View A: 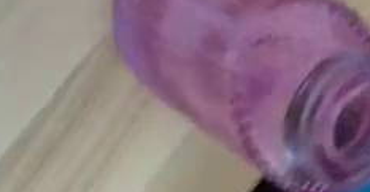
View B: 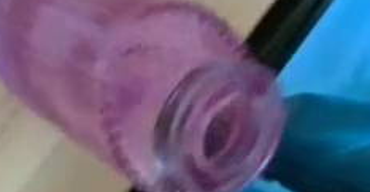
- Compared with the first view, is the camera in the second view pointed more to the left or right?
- Right
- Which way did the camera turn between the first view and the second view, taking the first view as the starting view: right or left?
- Right
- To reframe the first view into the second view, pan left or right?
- Right
